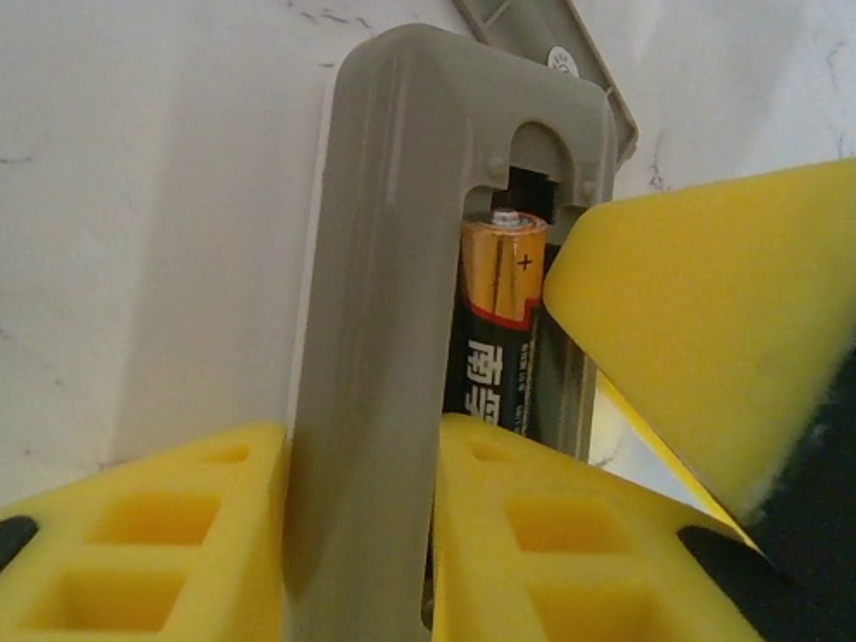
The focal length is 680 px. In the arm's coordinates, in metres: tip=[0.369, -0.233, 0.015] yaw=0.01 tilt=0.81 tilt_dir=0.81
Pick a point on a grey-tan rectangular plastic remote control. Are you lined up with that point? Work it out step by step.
Grey-tan rectangular plastic remote control: pixel (377, 228)
Going straight down, the gripper lands at: (356, 452)
Error right in the image ≈ -0.005 m (as if seen from straight overhead; perspective puts the point's pixel right of the landing spot)
Error up in the image ≈ 0.031 m
Image right, in the arm's axes = (cos(yaw), sin(yaw)) = (cos(0.01), sin(0.01)) = (1.000, 0.010)
Image up, in the arm's axes = (-sin(yaw), cos(yaw)) = (-0.010, 1.000)
Move = error right × image right + error up × image up = -0.005 × (1.000, 0.010) + 0.031 × (-0.010, 1.000) = (-0.005, 0.031) m
New position = tip + move = (0.369, -0.233) + (-0.005, 0.031) = (0.364, -0.202) m
Distance to move = √((-0.005)² + 0.031²) = 0.031 m
Lined up (within 0.02 m)? 0.031 ≥ 0.02, so no
